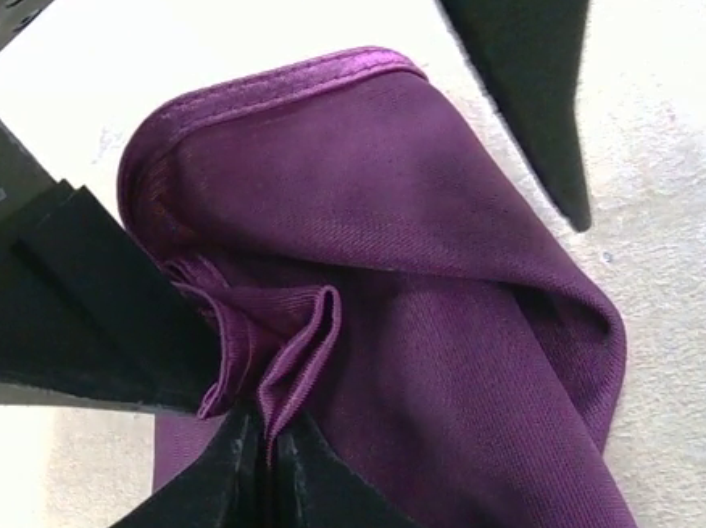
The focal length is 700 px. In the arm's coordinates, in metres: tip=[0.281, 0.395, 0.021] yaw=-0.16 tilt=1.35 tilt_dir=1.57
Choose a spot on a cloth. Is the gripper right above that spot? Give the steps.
Cloth: pixel (326, 210)
Where the gripper would land: (294, 424)
Offset right in the picture ≈ 0.026 m
Offset up in the picture ≈ 0.032 m
Picture right, in the arm's axes = (cos(yaw), sin(yaw)) = (cos(-0.16), sin(-0.16)) = (0.987, -0.159)
Picture up, in the arm's axes = (-sin(yaw), cos(yaw)) = (0.159, 0.987)
Move = offset right × picture right + offset up × picture up = 0.026 × (0.987, -0.159) + 0.032 × (0.159, 0.987) = (0.031, 0.027) m
Target = tip + move = (0.281, 0.395) + (0.031, 0.027) = (0.312, 0.422) m
Distance to move = √(0.031² + 0.027²) = 0.041 m
Lined up (within 0.02 m)? 0.041 ≥ 0.02, so no
